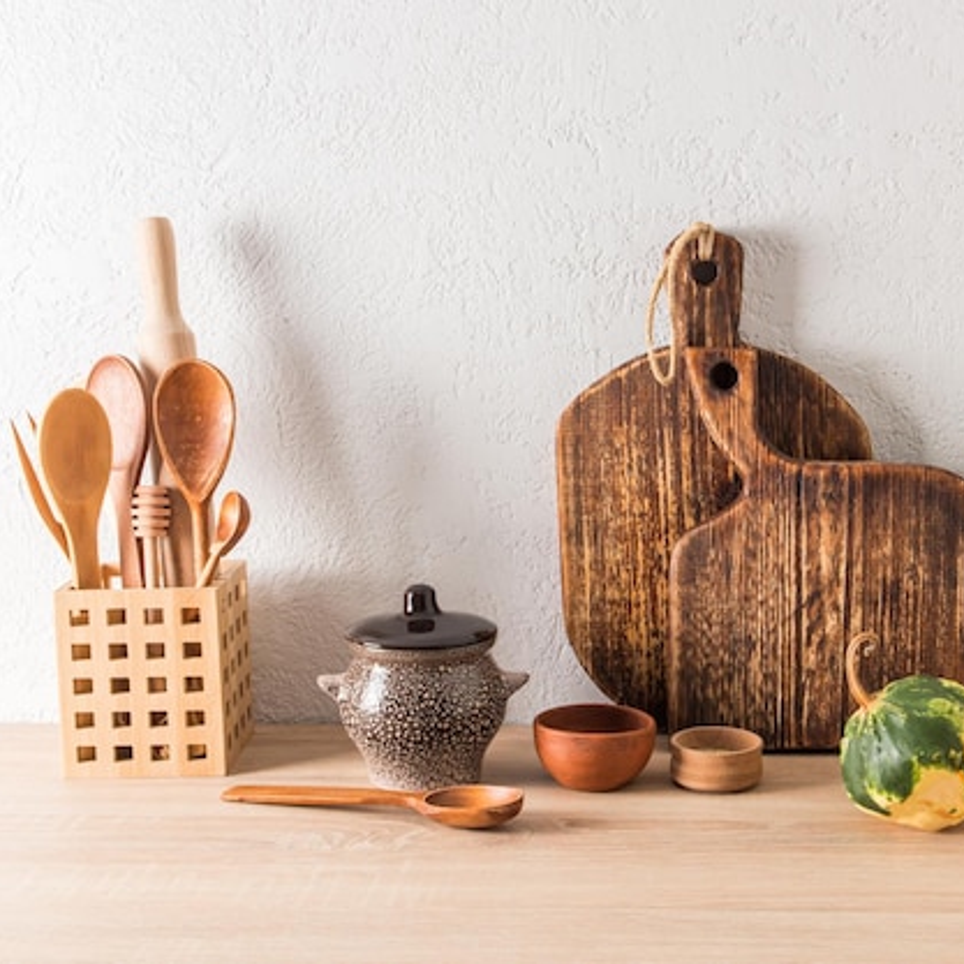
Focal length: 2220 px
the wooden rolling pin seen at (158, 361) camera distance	1.71 m
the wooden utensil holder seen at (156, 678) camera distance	1.68 m
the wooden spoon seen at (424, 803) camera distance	1.59 m
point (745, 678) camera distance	1.73 m
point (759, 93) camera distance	1.74 m
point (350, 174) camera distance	1.76 m
